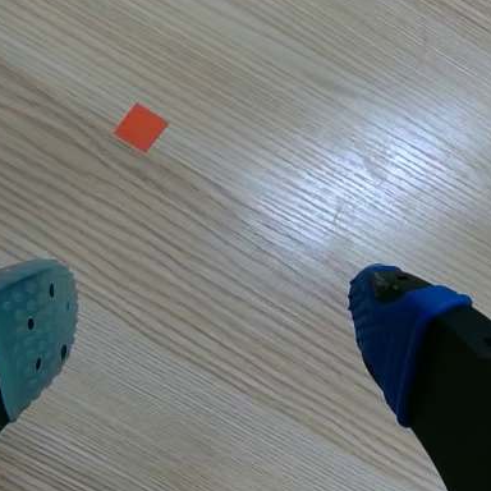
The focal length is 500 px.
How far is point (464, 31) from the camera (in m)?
0.298
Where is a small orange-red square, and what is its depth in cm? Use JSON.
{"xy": [142, 127], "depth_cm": 25.4}
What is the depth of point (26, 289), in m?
0.104
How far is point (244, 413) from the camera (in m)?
0.239
